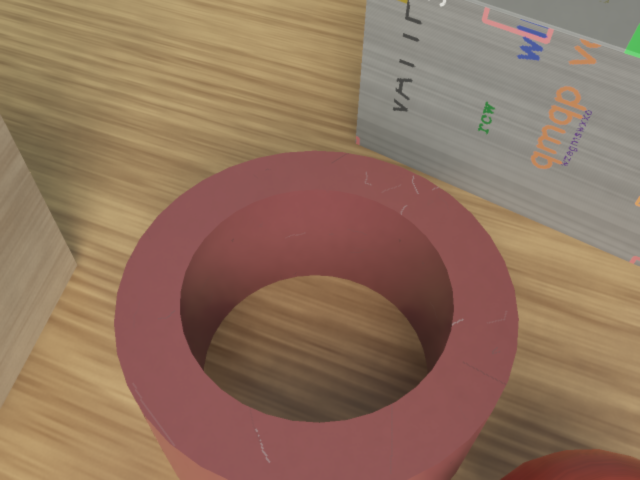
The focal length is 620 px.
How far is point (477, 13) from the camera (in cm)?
20.3
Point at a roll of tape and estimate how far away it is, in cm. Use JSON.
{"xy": [318, 236], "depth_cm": 21.7}
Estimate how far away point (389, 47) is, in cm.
23.2
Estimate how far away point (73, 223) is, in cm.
24.9
